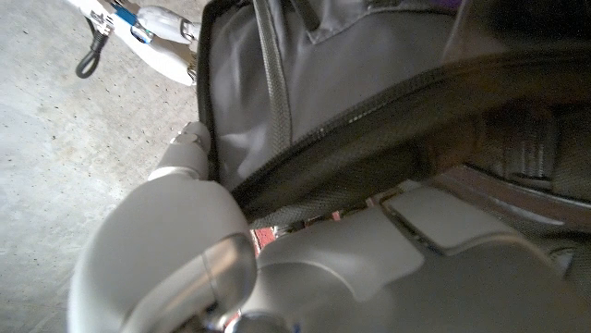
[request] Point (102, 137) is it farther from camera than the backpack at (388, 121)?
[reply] Yes
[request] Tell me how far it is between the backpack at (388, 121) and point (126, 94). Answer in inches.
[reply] Best guess: 35.3 in.
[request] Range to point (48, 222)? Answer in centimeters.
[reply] Approximately 76.6 cm.
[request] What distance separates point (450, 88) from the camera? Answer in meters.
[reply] The camera is 0.073 m from point (450, 88).
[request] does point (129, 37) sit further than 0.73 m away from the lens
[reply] No
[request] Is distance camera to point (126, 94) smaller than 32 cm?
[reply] No
